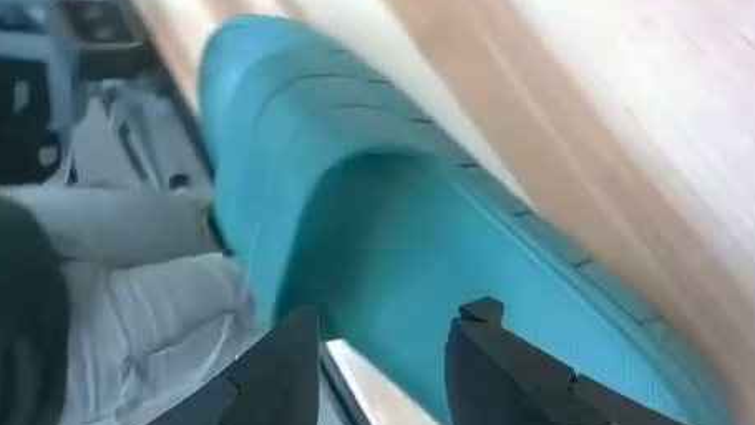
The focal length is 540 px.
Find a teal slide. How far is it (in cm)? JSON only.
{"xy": [379, 231], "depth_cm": 20.0}
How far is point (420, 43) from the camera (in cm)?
21.3
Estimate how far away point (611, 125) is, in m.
0.171
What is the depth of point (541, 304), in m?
0.166
